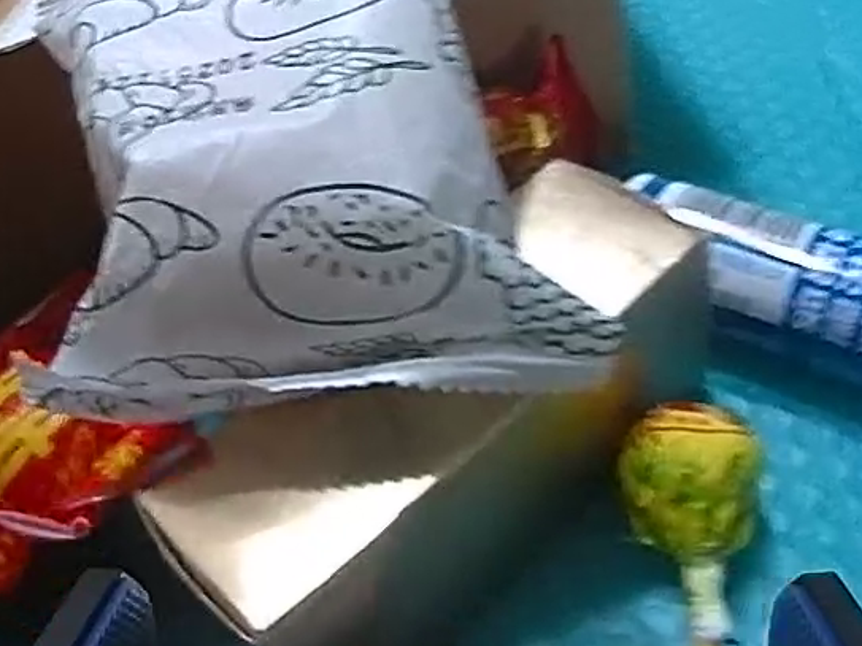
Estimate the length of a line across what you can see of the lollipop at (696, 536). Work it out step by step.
Real size ≈ 1.9 cm
Opposite edges: (634, 529), (746, 542)
Size in pixels = √((746 − 634)² + (542 − 529)²) = 113 px
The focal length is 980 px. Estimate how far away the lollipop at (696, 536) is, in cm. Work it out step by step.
Depth = focal length × real size / size in pixels = 980 × 1.9 / 113 = 16.5 cm
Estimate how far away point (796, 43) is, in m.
0.265
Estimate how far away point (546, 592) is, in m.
0.171
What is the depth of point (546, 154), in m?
0.191
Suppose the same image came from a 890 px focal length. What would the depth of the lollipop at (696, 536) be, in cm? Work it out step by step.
Depth = focal length × real size / size in pixels = 890 × 1.9 / 113 = 15.0 cm
